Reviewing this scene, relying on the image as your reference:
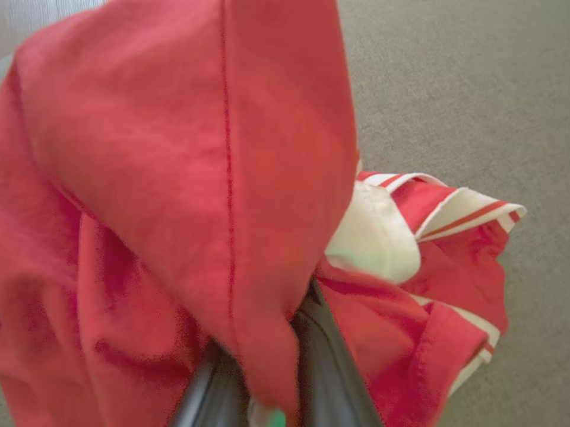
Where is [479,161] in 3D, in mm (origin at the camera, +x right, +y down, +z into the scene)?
(149, -40, 232)

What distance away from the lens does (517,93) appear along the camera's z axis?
0.27 m

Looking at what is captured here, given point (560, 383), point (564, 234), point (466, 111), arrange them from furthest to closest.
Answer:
1. point (466, 111)
2. point (564, 234)
3. point (560, 383)

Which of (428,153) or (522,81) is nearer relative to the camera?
(428,153)

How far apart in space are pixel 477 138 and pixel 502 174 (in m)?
0.04

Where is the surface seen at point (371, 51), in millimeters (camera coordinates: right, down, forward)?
(77, -145, 268)

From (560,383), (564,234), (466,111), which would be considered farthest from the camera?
(466,111)

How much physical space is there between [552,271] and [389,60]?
20.6 centimetres

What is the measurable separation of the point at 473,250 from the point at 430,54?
0.647 ft

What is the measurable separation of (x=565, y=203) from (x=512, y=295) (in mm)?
95

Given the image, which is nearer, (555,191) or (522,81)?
(555,191)

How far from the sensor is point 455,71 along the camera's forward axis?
27.1 centimetres

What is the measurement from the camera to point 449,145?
0.23 meters

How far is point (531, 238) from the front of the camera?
0.685 feet

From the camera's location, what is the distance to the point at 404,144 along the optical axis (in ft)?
0.76

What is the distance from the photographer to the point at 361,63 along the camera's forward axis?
26.3 centimetres

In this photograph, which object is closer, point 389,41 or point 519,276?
point 519,276

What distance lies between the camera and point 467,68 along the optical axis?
0.27 m

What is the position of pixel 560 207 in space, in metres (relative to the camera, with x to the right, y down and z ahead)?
(0.204, -0.005, 0.222)

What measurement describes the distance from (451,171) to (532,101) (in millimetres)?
125

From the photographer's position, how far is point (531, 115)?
258 millimetres

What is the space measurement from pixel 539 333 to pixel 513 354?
0.02m

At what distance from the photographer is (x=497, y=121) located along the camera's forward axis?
0.25 m
